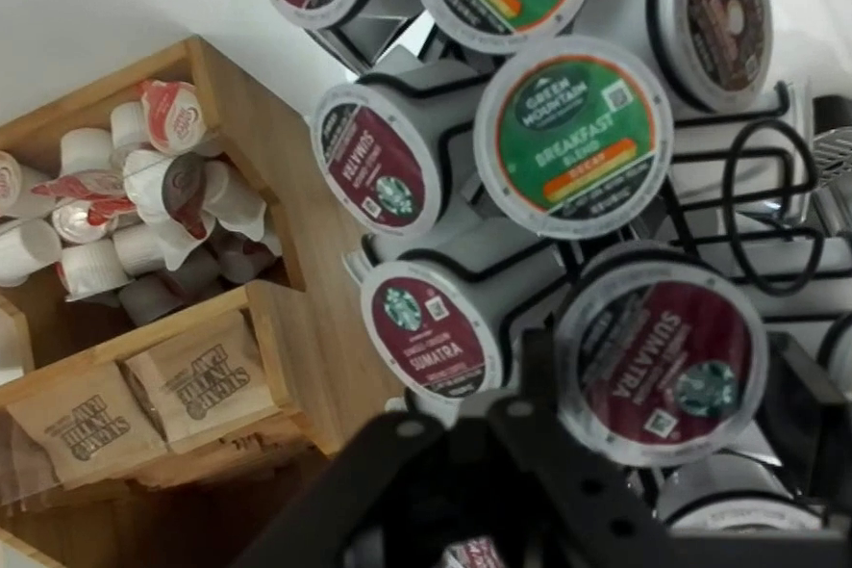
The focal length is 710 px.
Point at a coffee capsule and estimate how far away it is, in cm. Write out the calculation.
Position in the image: (655, 373)
Edges: (563, 310), (752, 416)
Span in pixels = sqrt((752 - 563)^2 + (416 - 310)^2) = 217 px
Physical span: about 4.7 cm
Distance = focal length * physical span / span in pixels = 710 * 4.7 / 217 = 15.4 cm
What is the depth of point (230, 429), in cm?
32.5
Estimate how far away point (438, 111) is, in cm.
19.5
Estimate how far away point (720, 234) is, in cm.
22.0
